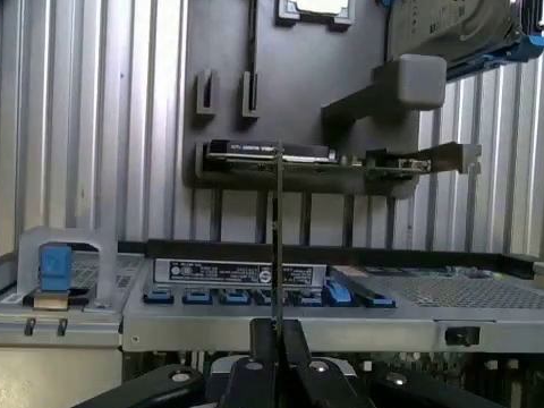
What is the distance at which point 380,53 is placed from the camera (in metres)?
0.396

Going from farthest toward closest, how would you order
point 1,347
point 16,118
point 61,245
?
point 16,118, point 61,245, point 1,347

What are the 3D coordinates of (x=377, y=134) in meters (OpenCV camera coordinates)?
(0.092, -0.061, 0.399)

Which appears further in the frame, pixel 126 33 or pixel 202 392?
pixel 126 33

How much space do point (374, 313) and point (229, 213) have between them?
177 mm

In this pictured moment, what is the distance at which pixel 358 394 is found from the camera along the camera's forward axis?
0.324 feet

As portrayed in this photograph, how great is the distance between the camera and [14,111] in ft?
1.115

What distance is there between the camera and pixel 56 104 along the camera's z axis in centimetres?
34.7

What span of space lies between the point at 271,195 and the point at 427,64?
0.576 ft

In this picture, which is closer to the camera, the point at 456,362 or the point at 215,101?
the point at 215,101

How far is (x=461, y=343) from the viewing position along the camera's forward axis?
23.9 cm

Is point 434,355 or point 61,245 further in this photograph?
point 434,355

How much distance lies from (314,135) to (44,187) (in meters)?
0.228

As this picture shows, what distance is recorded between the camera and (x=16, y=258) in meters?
0.236

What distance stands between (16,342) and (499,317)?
246mm

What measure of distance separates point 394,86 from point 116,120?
222 millimetres

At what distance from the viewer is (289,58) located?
37.9 cm

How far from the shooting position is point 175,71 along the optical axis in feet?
1.206

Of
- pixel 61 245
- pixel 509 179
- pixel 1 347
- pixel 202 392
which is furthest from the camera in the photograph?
pixel 509 179

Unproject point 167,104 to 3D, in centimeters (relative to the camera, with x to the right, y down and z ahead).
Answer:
(-8.8, -8.3, 36.7)

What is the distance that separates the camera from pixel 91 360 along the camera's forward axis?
0.204 m

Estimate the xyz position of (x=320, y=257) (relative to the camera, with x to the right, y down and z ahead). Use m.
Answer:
(0.040, 0.046, 0.383)

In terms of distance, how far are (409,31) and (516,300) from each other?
0.697ft
